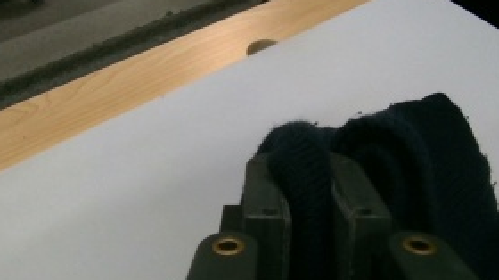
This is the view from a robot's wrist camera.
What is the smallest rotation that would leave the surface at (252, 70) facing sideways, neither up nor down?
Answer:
90 deg.
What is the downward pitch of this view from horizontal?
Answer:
51 deg.
